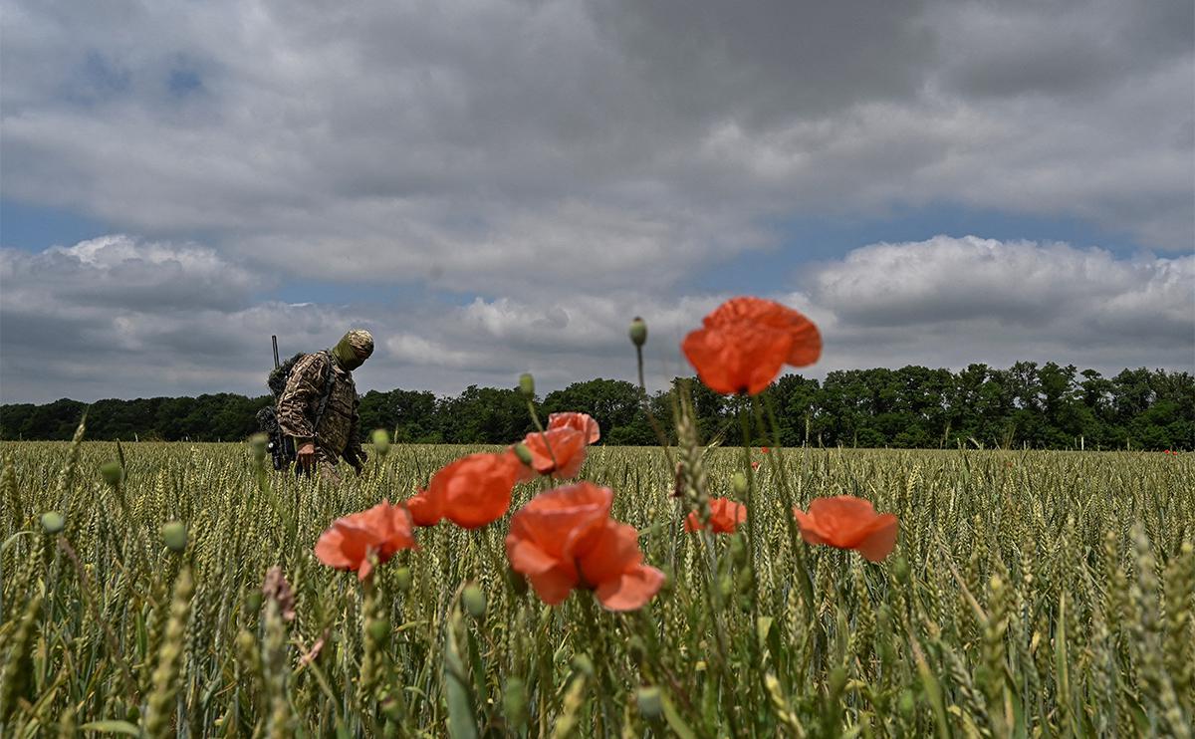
Query: Judging by the image, how wide do you think the red poppy flower at (580,549) is, in cm?
Result: 8.7
Query: Work out whether the red poppy flower at (580,549) or the poppy petal at (737,357) is the more distant one.
Result: poppy petal
Query: Looking at this picture, how long is the poppy petal at (737,357), in cm?
Result: 6.4
Query: What's the z-distance of the poppy stem at (788,506) from the camera, in cm?
Result: 62.5
